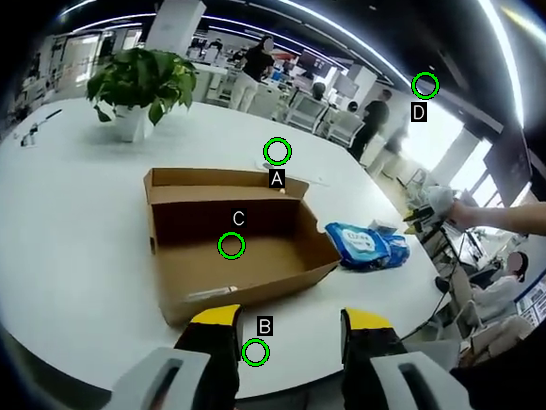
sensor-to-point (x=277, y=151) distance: 78 centimeters
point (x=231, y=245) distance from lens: 37 centimeters
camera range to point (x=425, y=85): 286 centimeters
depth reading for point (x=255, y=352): 23 centimeters
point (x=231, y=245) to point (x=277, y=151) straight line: 52 centimeters
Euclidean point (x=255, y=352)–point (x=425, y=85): 524 centimeters
